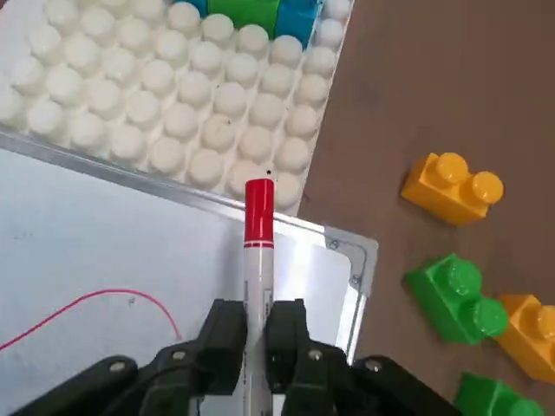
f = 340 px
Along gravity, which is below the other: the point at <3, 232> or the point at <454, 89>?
The point at <454, 89> is lower.
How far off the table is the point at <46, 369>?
Its height is 2.4 centimetres.
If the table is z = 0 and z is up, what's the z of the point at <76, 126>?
Its height is 3.7 centimetres.
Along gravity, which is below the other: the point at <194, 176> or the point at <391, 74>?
It's the point at <391, 74>.
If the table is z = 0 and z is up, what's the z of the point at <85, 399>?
It's 18.1 centimetres up.
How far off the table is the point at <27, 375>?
It's 2.3 centimetres up.
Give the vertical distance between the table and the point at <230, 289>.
It's 2.5 centimetres up.
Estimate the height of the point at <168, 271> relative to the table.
Its height is 2.5 centimetres.
